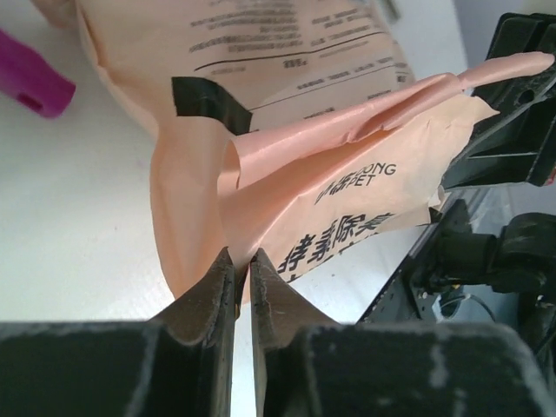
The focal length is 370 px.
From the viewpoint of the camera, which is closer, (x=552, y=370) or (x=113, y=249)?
(x=113, y=249)

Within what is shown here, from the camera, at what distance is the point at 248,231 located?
0.13m

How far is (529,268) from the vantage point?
438mm

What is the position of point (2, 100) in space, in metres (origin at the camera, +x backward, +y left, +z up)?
(-0.188, 0.149, 0.059)

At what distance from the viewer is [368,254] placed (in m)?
0.43

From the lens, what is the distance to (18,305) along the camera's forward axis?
0.19m

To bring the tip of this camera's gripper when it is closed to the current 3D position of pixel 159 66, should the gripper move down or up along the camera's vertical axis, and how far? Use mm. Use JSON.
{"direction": "up", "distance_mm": 89}

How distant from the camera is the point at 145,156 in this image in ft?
0.80

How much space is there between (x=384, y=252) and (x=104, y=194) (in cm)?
32.8

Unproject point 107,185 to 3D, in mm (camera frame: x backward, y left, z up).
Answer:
(-227, 108, 15)

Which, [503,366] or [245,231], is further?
[245,231]

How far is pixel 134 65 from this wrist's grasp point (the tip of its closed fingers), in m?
0.11

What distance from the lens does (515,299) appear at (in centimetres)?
75.6

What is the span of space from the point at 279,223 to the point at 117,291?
146mm

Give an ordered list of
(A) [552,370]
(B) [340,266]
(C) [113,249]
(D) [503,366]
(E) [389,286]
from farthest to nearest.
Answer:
(A) [552,370]
(E) [389,286]
(B) [340,266]
(C) [113,249]
(D) [503,366]

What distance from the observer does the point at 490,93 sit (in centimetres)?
25.6

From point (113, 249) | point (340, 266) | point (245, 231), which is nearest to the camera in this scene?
point (245, 231)

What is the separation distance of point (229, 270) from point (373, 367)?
0.09 m

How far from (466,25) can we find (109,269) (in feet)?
2.20

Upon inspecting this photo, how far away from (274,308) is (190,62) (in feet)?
0.47

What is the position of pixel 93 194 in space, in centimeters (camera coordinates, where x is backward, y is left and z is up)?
(-22.1, 11.4, 0.9)

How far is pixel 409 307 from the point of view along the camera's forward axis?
487mm

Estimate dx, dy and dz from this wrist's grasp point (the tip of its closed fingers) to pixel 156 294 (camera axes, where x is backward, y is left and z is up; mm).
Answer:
(-102, 70, -41)

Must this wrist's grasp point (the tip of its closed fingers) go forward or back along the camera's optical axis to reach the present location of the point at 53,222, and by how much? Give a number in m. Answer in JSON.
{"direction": "forward", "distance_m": 0.057}

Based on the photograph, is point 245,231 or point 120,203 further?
point 120,203

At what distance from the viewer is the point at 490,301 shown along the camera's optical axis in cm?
67.1

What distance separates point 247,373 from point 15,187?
8.69 inches
